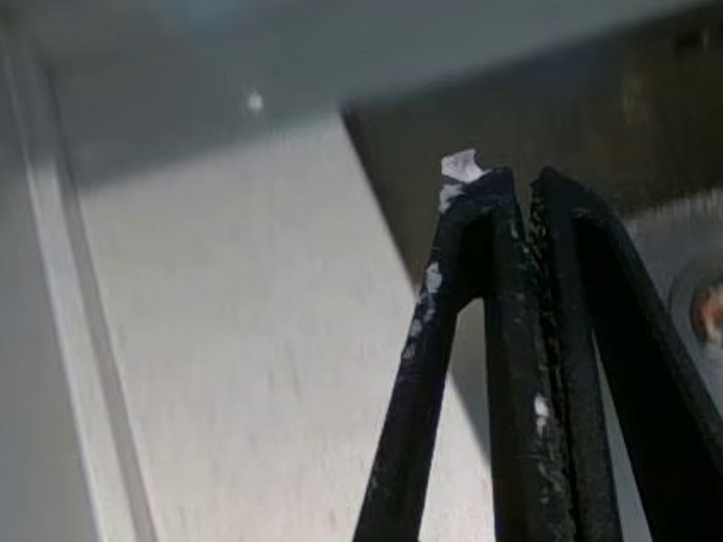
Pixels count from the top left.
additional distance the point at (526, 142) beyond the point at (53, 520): 30.2 centimeters
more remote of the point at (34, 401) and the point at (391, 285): The point at (391, 285)
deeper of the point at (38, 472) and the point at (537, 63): The point at (537, 63)
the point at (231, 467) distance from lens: 54.6 centimeters
